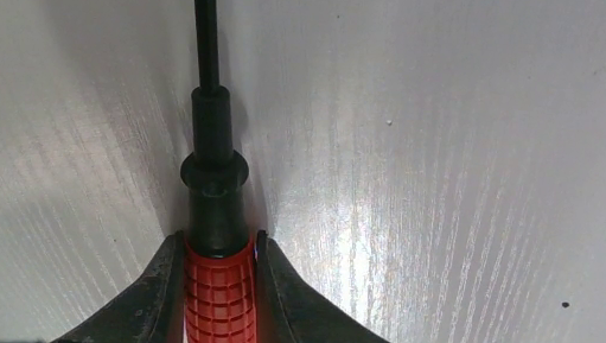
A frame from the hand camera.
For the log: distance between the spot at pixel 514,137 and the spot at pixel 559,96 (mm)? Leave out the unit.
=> 14
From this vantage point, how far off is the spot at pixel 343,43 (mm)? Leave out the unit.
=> 118
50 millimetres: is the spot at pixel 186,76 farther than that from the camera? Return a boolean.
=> True
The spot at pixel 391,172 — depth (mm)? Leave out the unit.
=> 142
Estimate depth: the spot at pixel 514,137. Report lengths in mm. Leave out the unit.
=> 140
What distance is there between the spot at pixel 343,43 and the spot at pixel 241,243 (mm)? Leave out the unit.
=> 56
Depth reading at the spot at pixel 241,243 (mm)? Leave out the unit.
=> 133
